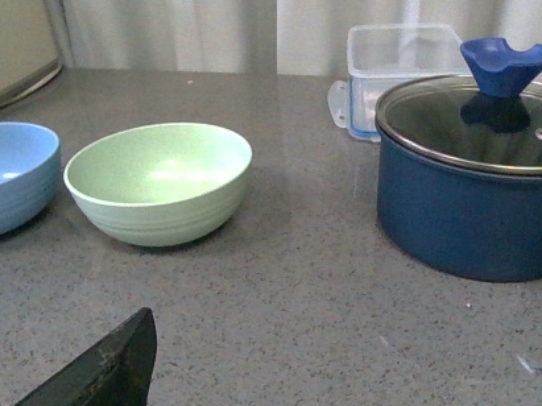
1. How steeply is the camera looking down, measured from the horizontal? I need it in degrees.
About 30°
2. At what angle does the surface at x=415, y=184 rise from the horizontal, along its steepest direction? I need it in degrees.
About 85°
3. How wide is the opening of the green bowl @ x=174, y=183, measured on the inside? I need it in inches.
About 5.1 inches
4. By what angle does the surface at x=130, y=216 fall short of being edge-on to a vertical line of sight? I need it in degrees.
About 12°
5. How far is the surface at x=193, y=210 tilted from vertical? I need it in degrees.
About 13°
